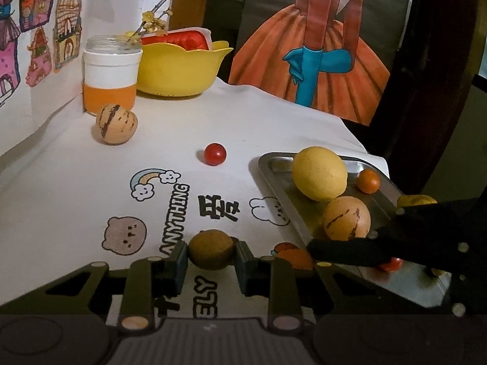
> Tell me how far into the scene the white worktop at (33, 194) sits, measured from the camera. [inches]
7.5 inches.
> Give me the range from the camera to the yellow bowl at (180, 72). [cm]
37.4 centimetres.
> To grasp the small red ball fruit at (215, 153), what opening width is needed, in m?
0.025 metres.
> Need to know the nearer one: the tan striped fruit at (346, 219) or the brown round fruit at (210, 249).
The brown round fruit.
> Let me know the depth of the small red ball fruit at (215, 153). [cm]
27.3 centimetres.
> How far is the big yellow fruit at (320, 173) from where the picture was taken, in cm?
23.3 centimetres.
